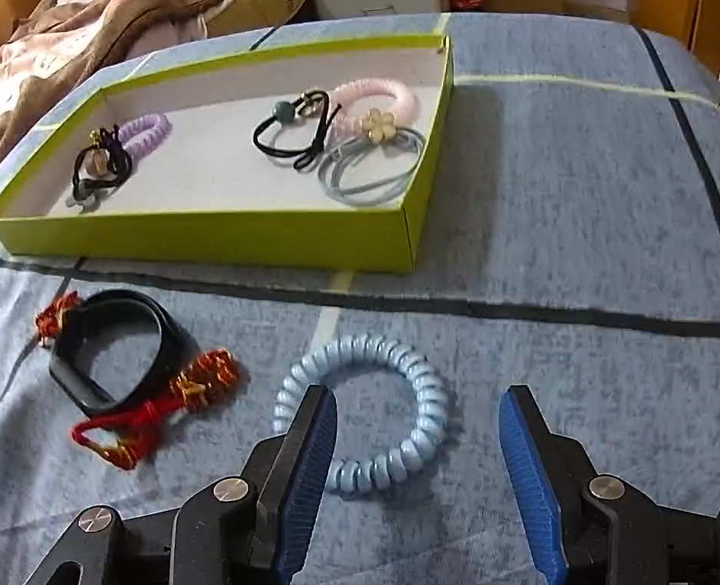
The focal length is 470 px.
* **straight-line distance the surface at (521, 489) to the surface at (467, 83):** 23cm.
* **measured depth of the surface at (467, 83):** 25cm.
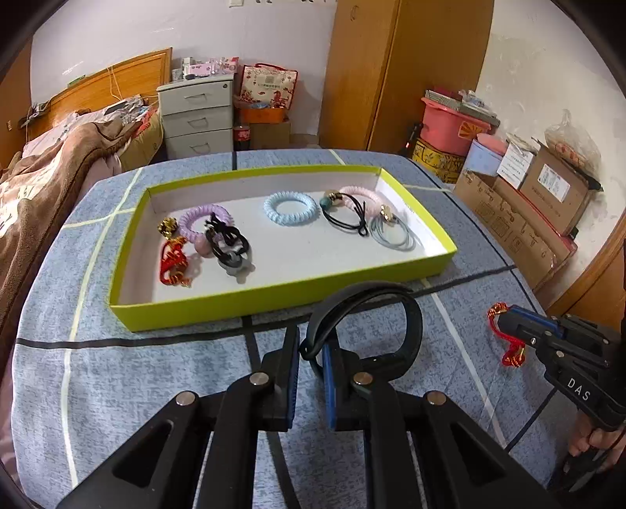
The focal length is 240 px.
* **straight-line distance the surface at (463, 383) to the surface at (134, 294):** 26cm.
* **measured depth of the surface at (459, 127):** 73cm.
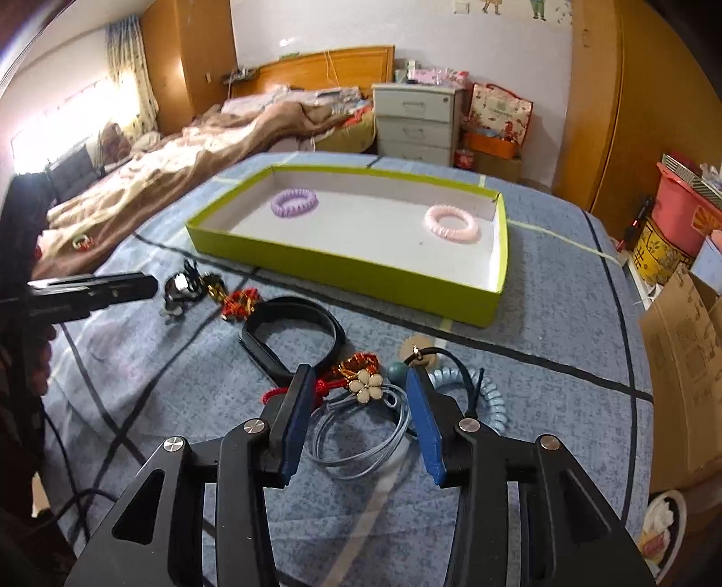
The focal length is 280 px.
* **straight-line distance the surface at (213, 159) to the surface at (325, 319):** 80cm.
* **measured depth of the surface at (452, 427):** 7cm.
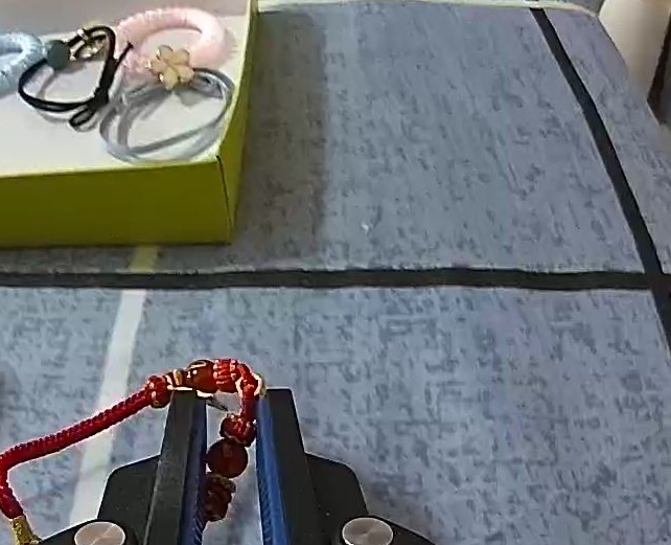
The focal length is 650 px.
* **straight-line distance the surface at (209, 333) to the surface at (525, 85):** 16cm.
* **measured depth of the surface at (209, 333):** 17cm.
